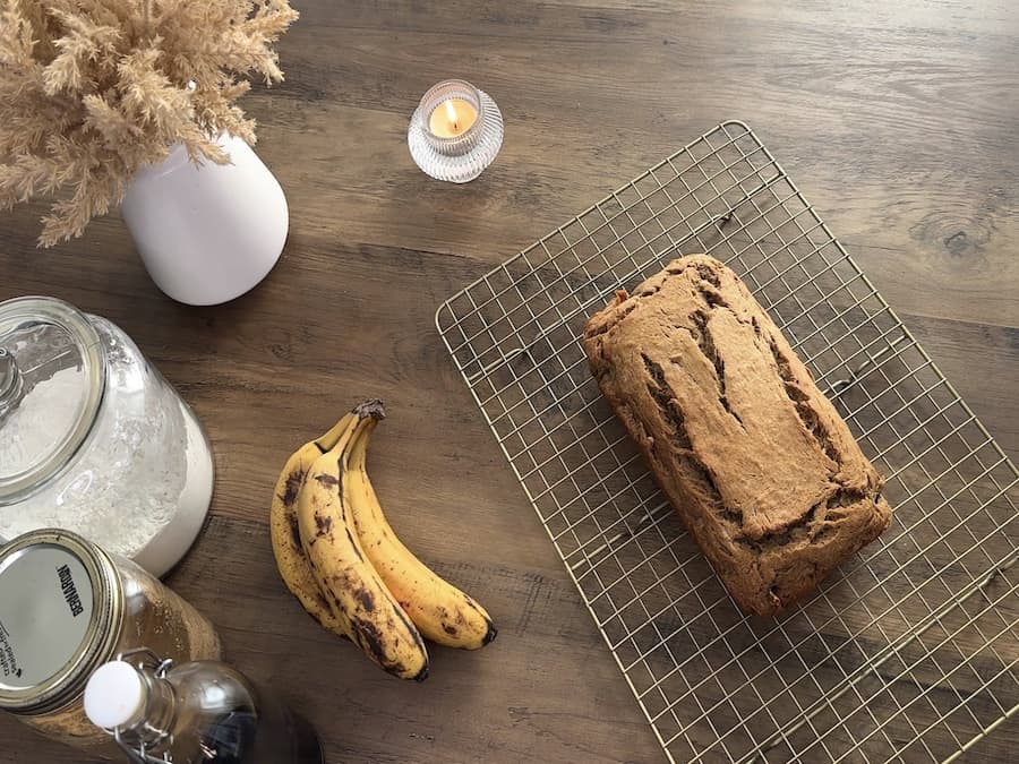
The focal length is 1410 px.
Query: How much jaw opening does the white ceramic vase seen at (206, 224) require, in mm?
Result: Approx. 109 mm
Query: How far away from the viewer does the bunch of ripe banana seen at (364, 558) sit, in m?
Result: Approx. 0.883 m
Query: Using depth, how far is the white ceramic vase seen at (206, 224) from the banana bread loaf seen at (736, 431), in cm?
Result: Approx. 37.1 cm
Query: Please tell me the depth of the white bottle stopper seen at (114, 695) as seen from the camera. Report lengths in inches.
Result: Approx. 26.7 in
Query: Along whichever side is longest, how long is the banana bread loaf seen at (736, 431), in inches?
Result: Approx. 8.4 in
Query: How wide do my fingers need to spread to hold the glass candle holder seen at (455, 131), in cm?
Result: Approx. 6.7 cm
